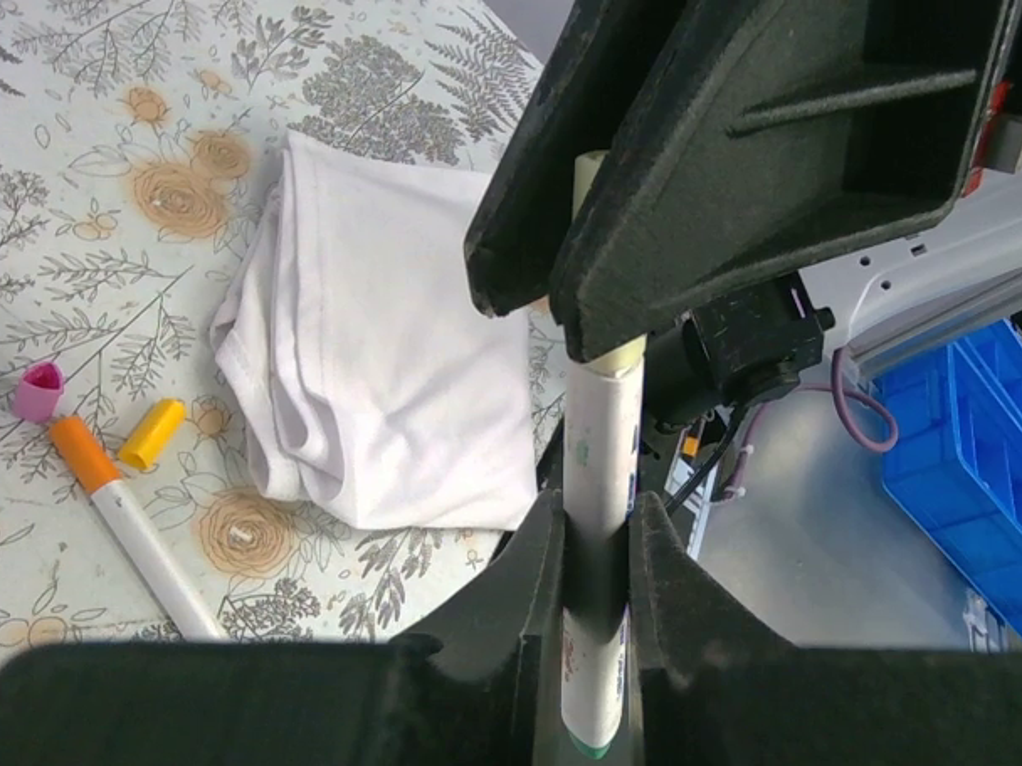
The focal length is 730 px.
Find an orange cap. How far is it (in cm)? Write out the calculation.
Position in the image: (69, 435)
Edges: (61, 420), (104, 484)
Apparent span = √((104 − 61)² + (484 − 420)²) = 77 px
Real span ≈ 3.0 cm
Depth = focal length × real span / apparent span = 730 × 3.0 / 77 = 28.4 cm
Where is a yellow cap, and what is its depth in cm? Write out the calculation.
Position in the image: (153, 432)
Edges: (131, 465), (176, 400)
Apparent span = √((176 − 131)² + (465 − 400)²) = 79 px
Real span ≈ 3.2 cm
Depth = focal length × real span / apparent span = 730 × 3.2 / 79 = 29.6 cm
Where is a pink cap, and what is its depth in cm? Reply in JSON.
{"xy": [39, 390], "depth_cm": 25.8}
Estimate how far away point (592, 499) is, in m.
0.12
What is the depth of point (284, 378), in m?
0.33
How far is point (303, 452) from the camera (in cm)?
30.9
